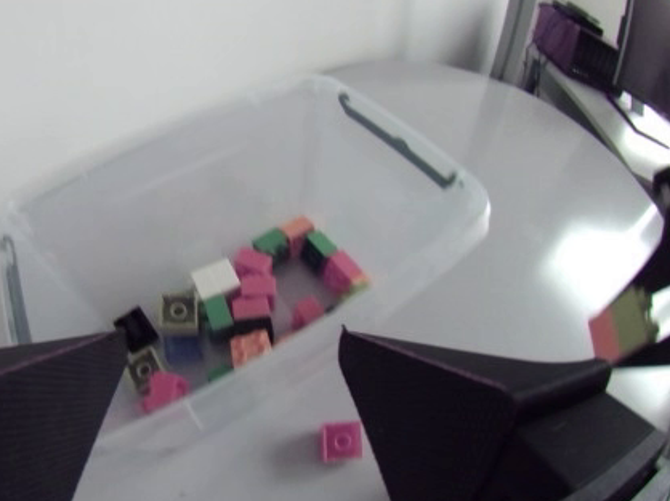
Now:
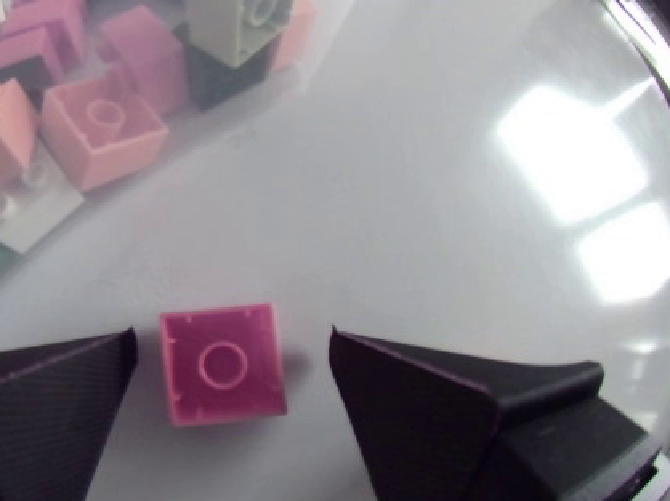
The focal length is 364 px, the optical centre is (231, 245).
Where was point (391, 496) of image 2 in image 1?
on the gripper
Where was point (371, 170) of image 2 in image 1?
hidden
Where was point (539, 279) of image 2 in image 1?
hidden
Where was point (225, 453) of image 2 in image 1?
[336, 478]
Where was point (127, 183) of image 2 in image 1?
[301, 372]
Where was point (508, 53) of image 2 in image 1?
[494, 275]
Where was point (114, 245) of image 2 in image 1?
[296, 398]
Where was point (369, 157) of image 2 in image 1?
hidden
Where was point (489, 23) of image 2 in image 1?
[486, 253]
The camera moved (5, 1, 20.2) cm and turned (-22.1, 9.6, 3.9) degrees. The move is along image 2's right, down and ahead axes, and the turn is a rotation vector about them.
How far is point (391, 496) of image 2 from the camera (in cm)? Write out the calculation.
Same point in image 1: it moves with the camera, so can't triangulate
Depth by eye ≈ 6.3 cm
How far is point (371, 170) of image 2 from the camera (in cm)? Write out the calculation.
Same point in image 1: hidden, so can't triangulate
Depth by eye ≈ 13.6 cm
